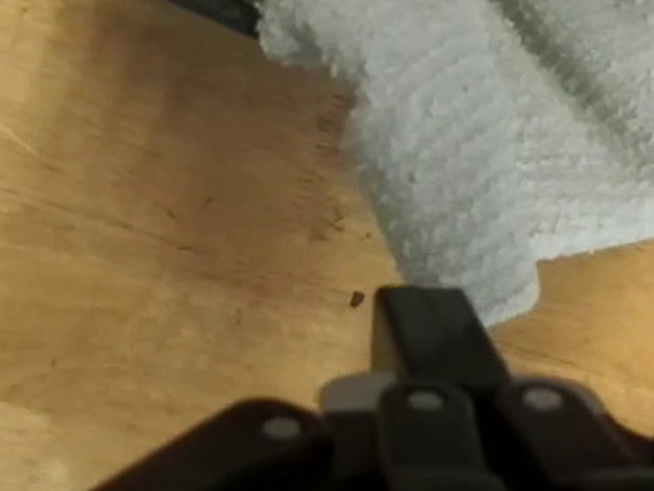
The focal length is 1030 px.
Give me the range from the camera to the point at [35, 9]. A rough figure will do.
34 cm
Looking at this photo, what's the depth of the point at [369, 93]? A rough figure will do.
19 cm
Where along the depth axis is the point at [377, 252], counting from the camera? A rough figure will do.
38 cm
